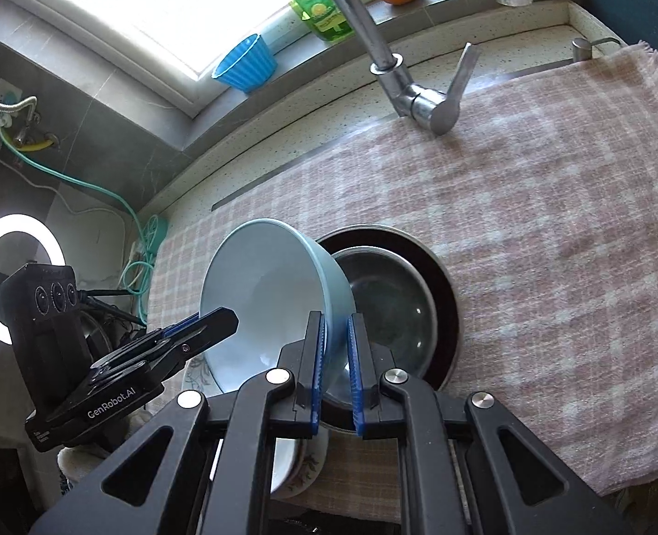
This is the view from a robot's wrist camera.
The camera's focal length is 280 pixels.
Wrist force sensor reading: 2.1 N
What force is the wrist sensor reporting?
The wrist sensor is reporting 2.1 N.
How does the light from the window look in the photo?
The window is so bright that it looks washed out to white.
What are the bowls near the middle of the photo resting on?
They are resting on a checked cloth.
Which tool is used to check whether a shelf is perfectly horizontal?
A spirit level
Find the depth of the surface at (164, 227). In cm, please. Reply in plain English.
Looks like 62.1 cm.
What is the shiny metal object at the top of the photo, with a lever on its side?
A faucet
